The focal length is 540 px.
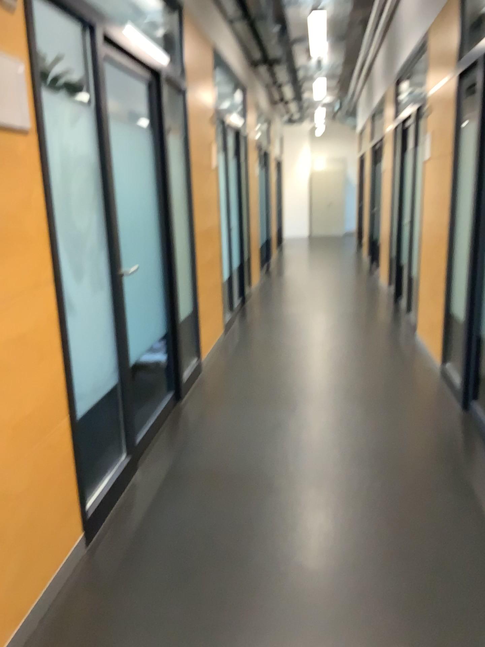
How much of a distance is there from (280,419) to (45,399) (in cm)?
174

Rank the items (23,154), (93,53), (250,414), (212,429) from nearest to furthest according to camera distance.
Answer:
(23,154)
(93,53)
(212,429)
(250,414)

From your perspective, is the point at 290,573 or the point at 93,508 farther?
the point at 93,508

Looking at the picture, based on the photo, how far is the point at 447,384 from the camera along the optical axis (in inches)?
144

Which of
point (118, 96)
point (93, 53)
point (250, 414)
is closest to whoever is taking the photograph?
point (93, 53)

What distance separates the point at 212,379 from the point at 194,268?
0.85 metres

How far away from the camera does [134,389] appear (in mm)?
3877

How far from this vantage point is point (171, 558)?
6.86 feet

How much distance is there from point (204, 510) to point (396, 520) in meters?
0.82

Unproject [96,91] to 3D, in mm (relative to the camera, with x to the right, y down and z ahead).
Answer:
(-632, -988, 2332)

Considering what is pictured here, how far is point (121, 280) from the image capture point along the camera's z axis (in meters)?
2.58

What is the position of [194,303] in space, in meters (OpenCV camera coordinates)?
(-0.37, -0.14, 4.15)

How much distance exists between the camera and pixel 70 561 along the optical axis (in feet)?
6.74

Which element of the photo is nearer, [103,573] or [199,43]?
[103,573]

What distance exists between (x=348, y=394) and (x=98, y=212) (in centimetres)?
208

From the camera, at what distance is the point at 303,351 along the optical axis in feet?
15.3

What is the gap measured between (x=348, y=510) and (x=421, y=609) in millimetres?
589

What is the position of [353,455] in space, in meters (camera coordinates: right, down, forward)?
(0.58, 0.70, 2.85)

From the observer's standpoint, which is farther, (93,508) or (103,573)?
(93,508)

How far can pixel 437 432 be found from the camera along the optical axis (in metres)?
3.09

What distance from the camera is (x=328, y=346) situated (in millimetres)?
4758

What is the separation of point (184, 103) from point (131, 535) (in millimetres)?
2896

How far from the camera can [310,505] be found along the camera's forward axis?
2.42 meters
